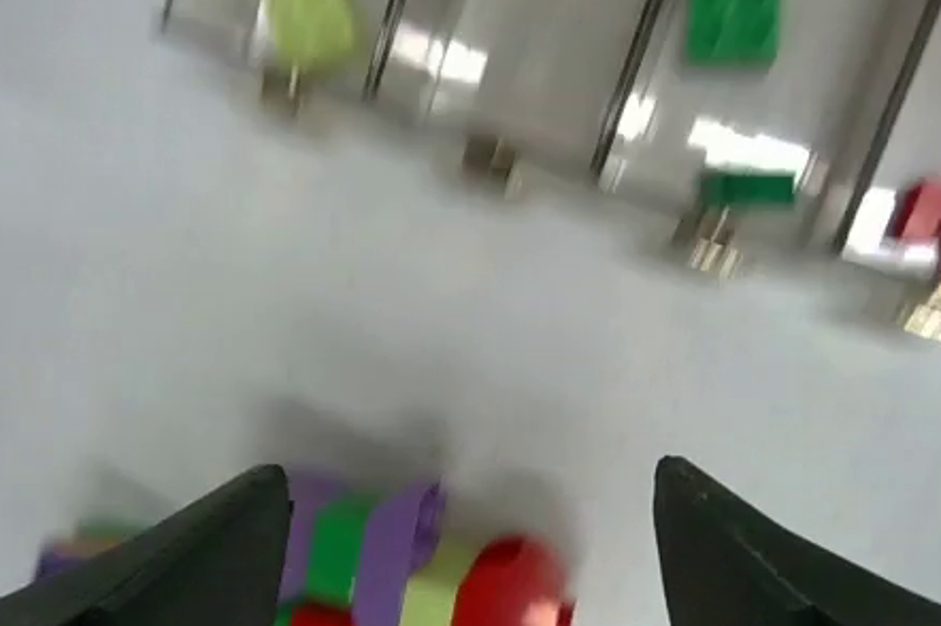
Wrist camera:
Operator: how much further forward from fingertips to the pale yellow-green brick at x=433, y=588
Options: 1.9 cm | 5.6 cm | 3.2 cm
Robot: 5.6 cm
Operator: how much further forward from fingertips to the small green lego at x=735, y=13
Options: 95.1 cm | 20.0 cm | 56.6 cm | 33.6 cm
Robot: 20.0 cm
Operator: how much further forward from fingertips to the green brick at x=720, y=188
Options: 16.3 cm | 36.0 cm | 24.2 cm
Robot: 16.3 cm
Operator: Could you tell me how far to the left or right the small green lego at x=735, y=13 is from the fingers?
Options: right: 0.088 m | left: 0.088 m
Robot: right: 0.088 m
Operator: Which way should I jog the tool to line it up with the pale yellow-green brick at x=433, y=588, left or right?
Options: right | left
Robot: left
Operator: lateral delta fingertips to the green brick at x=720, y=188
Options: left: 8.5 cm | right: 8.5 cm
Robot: right: 8.5 cm
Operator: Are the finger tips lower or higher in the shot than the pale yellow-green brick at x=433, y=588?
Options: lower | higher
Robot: higher
